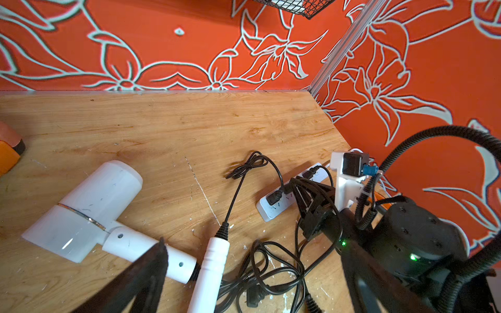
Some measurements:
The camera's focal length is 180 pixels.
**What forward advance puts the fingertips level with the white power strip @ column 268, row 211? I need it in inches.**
8.1 inches

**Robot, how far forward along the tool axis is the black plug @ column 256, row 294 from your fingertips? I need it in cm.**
9.0 centimeters

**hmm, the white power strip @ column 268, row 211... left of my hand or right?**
right

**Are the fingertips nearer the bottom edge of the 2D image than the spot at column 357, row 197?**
yes

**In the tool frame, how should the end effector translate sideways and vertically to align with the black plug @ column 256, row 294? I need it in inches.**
0.2 inches to the right / 8.9 inches down

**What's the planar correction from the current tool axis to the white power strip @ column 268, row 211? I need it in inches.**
1.2 inches to the right / 6.9 inches down

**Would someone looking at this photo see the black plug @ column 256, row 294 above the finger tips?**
no

